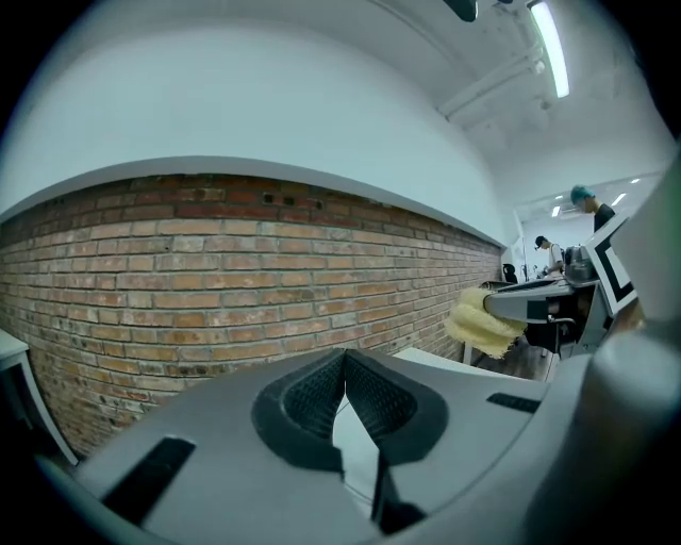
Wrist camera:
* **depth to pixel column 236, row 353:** 43 cm.
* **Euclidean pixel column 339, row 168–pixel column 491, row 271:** 229 cm.
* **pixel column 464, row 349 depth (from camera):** 114 cm.
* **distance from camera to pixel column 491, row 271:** 166 cm.
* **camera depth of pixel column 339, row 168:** 50 cm.
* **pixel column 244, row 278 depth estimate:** 47 cm.
